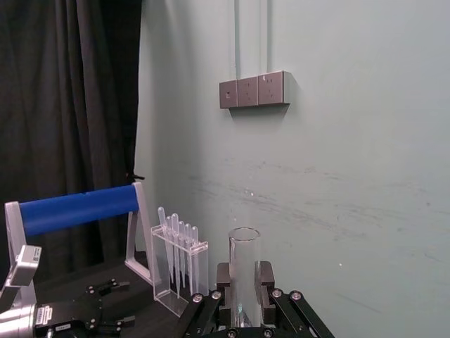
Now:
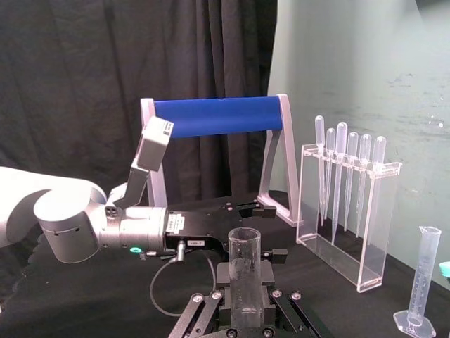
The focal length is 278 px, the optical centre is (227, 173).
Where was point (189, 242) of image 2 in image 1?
[57, 328]
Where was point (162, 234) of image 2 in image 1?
[31, 328]
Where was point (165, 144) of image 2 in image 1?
[35, 268]
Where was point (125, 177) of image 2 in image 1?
out of view
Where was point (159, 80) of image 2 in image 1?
[21, 150]
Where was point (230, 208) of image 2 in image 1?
[92, 291]
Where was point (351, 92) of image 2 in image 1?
[199, 164]
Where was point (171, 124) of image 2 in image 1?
[39, 248]
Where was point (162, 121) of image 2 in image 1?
[32, 248]
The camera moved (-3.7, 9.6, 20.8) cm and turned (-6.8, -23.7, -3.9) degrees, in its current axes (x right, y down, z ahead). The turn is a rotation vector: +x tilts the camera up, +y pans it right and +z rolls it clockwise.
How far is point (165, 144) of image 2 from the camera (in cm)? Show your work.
Same point in image 1: (35, 268)
Lens distortion: small
Without the rotation = (35, 268) rotated by (6.8, 23.7, 3.9) degrees = (172, 213)
Parallax in y = 213 - 144 = 69 px
Pixels from centre = 213 - 173 = 40 px
Depth = (focal length · move down - pixels from centre · move ahead) / parallax = (278 · 9.6 - 40 · 20.8) / 69 = (2668.8 - 832) / 69 = 1836.8 / 69 = 26.6 cm
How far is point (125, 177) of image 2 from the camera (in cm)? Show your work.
Same point in image 1: out of view, so can't triangulate
Depth by eye ≈ 116.9 cm
